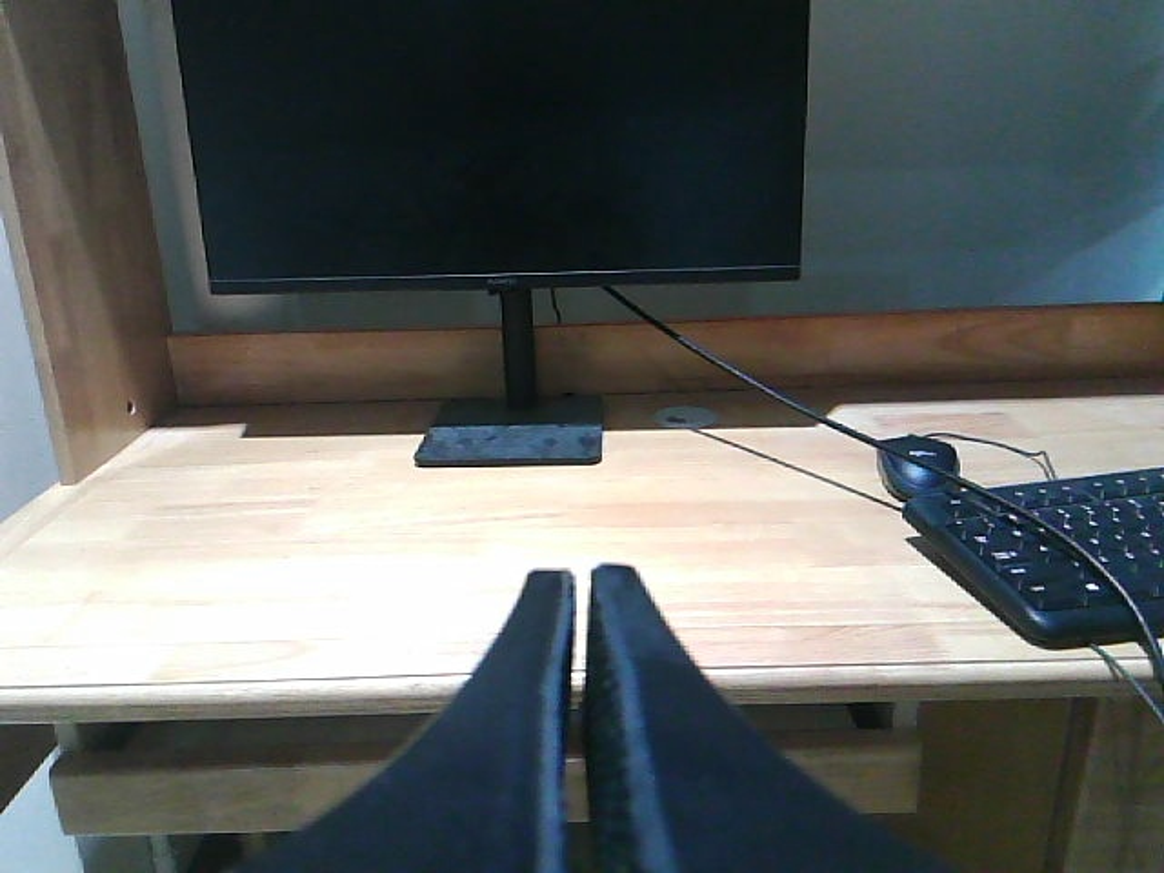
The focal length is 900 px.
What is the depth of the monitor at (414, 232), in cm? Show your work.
Real size ≈ 53.8 cm
Endpoints: (202, 232), (801, 232)
Size in pixels = 801 - 202 = 599 px
Depth = focal length · real size / size in pixels = 900 · 53.8 / 599 = 80.8 cm
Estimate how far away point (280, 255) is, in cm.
82.4
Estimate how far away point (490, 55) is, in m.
0.775
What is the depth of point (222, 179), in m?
0.798
